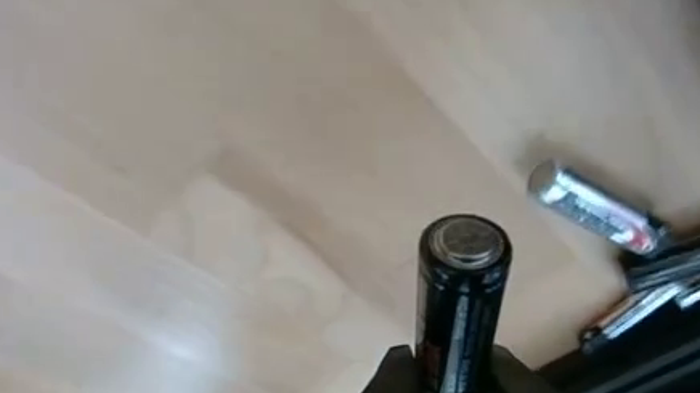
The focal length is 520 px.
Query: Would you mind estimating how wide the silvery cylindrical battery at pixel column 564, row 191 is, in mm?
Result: 12 mm.
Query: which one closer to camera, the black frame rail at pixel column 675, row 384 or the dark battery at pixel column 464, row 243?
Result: The dark battery.
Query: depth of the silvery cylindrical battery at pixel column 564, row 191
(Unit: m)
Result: 0.145 m.
